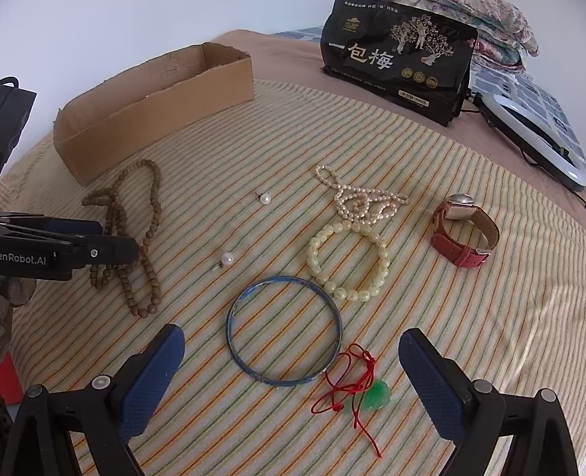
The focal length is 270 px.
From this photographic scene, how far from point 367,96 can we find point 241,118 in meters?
0.18

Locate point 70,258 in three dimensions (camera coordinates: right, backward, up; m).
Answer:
(-0.121, -0.111, -0.010)

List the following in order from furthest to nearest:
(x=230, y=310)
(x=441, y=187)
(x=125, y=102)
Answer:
(x=125, y=102) > (x=441, y=187) > (x=230, y=310)

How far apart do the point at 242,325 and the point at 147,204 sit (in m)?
0.14

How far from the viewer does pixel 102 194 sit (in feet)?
0.76

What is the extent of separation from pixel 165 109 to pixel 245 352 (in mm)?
260

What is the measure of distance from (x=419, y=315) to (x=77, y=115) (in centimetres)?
49.6

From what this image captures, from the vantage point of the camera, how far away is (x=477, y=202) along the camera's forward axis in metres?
0.21

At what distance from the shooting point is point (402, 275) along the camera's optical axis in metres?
0.17

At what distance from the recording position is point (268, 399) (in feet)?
0.43

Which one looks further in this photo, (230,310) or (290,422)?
(230,310)

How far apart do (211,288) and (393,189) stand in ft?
0.55

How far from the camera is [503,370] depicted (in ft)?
0.42

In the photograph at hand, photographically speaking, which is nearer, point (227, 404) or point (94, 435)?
point (94, 435)

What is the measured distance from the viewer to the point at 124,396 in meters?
0.06

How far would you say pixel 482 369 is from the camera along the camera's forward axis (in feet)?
0.43

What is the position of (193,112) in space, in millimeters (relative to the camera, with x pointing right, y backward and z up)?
(-116, -282, 150)

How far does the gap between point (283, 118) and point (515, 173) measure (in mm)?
304

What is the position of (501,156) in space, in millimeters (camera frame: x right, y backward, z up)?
(281, -276, 113)

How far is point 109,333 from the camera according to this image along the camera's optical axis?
14.9cm

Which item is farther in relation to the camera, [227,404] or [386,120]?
[386,120]

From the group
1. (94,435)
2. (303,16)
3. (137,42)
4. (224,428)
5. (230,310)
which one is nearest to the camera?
(94,435)

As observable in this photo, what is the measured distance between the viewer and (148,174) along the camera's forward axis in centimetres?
24.4
